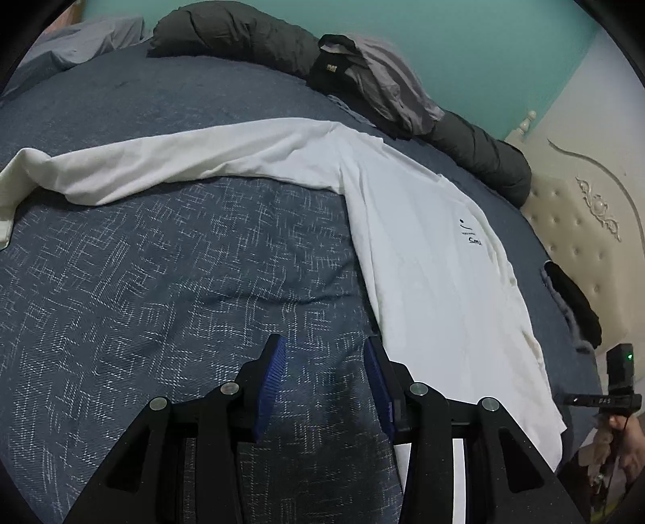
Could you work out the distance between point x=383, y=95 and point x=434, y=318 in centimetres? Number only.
70.6

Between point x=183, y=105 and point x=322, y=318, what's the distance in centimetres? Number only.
36.9

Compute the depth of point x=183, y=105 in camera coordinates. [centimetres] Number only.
26.9

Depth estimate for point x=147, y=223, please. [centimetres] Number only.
15.4

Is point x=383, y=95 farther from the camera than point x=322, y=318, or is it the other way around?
point x=383, y=95

